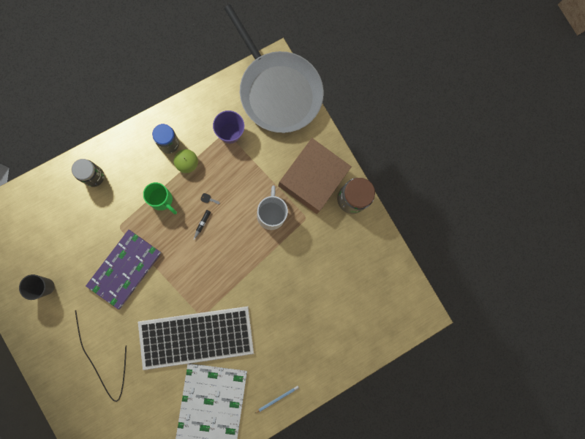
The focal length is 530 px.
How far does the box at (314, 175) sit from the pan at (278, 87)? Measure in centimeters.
30cm

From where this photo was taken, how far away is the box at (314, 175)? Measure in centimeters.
145cm

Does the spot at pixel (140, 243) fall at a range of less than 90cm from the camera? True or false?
false

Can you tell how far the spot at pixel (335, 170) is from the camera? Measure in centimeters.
146cm

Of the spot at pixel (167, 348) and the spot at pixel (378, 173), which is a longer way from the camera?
the spot at pixel (378, 173)

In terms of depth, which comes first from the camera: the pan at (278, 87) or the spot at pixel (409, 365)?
the pan at (278, 87)

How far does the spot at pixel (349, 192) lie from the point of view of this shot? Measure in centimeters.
140cm

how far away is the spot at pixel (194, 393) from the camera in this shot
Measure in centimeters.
142cm

